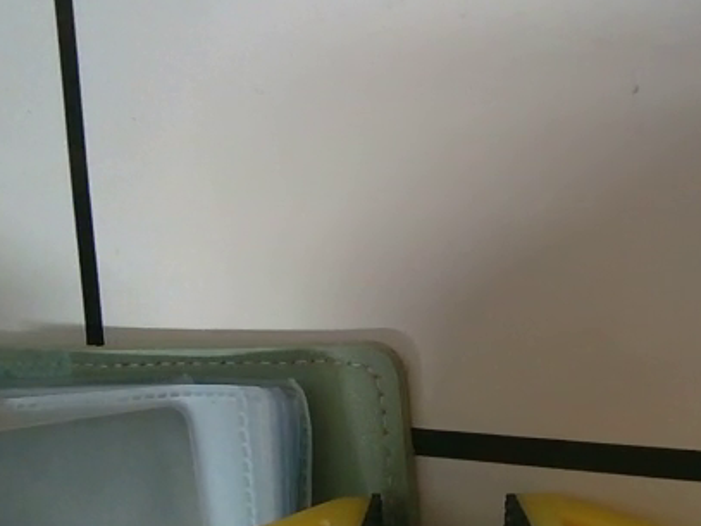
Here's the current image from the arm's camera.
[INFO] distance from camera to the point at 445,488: 9cm.
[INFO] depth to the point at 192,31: 11cm.
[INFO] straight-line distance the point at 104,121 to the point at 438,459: 8cm.
